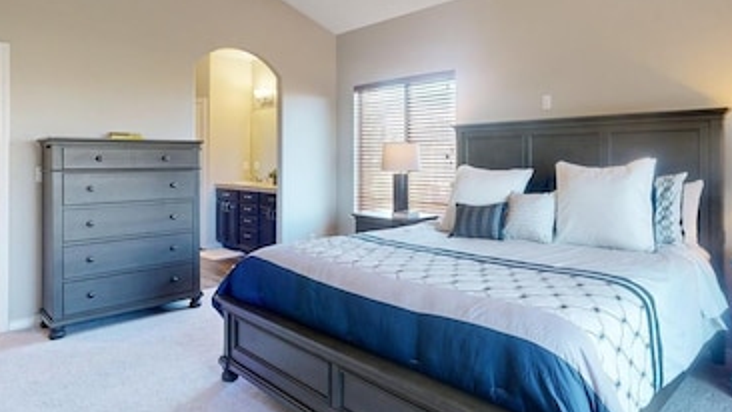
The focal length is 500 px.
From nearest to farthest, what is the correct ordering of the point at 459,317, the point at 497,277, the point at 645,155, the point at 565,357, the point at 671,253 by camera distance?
the point at 565,357
the point at 459,317
the point at 497,277
the point at 671,253
the point at 645,155

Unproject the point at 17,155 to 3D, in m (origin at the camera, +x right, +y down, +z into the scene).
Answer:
(-2.49, -0.39, 3.85)

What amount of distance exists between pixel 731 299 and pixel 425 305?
2204 mm

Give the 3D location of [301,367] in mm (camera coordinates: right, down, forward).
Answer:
(-274, 708, 2372)

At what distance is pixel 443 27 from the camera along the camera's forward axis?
4.33m

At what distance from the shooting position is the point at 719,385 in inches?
104

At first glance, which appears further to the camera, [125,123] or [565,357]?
[125,123]

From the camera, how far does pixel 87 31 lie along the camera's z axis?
3.99 meters

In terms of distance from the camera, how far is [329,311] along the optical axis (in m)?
2.24

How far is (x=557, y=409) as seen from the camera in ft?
4.77

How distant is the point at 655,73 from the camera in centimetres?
307

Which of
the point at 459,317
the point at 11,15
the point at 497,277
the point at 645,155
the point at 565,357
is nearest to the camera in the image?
the point at 565,357

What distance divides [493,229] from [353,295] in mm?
1205

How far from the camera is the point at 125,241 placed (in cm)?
397

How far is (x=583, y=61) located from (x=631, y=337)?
2340 millimetres

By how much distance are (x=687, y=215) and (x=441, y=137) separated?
2.24 metres

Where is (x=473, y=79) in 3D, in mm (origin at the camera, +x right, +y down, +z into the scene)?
(930, -1092, 4151)

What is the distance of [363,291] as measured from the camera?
2.14 m

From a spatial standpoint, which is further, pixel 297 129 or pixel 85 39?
pixel 297 129

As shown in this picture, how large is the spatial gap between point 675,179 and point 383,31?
311cm

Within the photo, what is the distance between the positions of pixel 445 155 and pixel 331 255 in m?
2.27

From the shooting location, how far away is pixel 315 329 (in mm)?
2332
